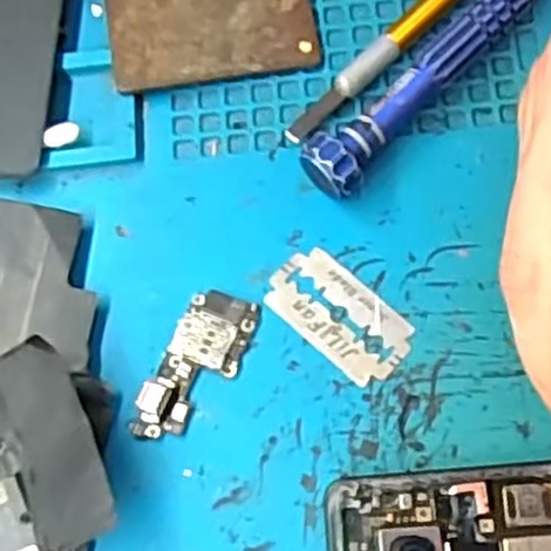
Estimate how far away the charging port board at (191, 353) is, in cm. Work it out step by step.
Edges: (232, 296), (149, 441)
Physical span ≈ 4.5 cm
Span in pixels = √((232 - 149)² + (441 - 296)²) = 167 px
Focal length ≈ 850 px
Distance from the camera = focal length × physical span / span in pixels = 850 × 4.5 / 167 = 22.9 cm
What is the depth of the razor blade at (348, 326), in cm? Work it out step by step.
Edges: (281, 265), (398, 366)
Physical span ≈ 4.2 cm
Span in pixels = √((398 - 281)² + (366 - 265)²) = 155 px
Distance from the camera = focal length × physical span / span in pixels = 850 × 4.2 / 155 = 23.0 cm
